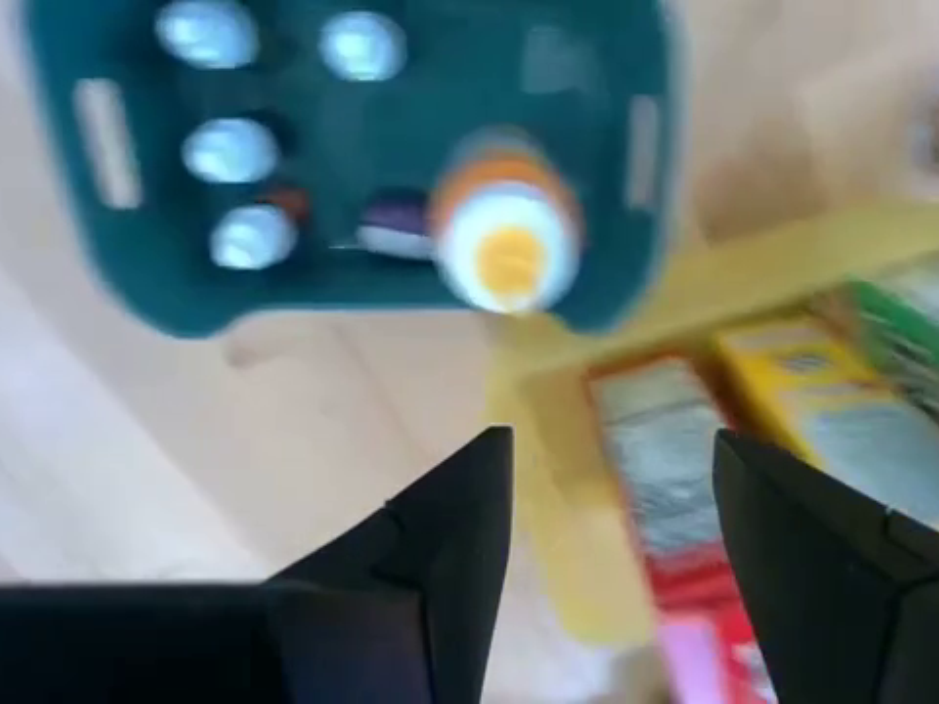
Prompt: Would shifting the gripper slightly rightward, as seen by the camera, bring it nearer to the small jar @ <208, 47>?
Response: No

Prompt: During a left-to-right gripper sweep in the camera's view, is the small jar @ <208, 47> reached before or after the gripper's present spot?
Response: Before

